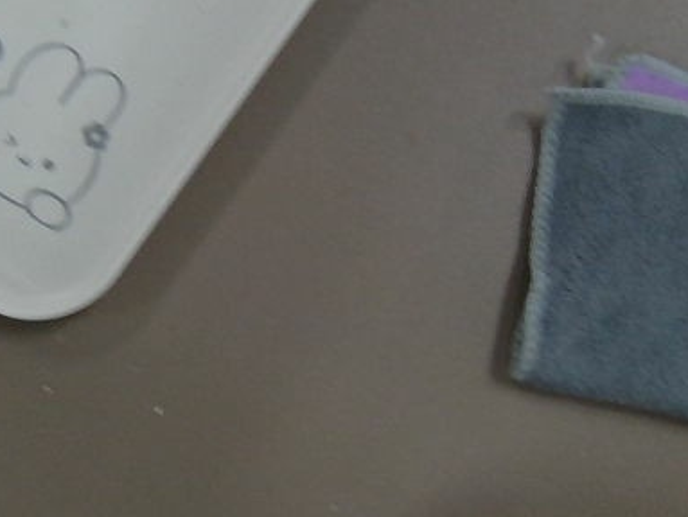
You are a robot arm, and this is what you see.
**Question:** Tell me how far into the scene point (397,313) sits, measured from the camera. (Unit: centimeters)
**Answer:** 31.6 centimetres.

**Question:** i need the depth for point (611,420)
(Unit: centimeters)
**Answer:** 31.9 centimetres.

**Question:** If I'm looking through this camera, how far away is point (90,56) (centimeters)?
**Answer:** 31.5 centimetres.

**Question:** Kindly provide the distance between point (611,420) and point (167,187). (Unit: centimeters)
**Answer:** 18.7 centimetres.

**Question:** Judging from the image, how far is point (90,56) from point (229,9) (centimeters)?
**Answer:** 5.6 centimetres.

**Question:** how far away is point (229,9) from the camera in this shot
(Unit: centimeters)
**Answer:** 32.3 centimetres.

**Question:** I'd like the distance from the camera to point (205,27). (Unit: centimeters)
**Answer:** 32.1 centimetres.

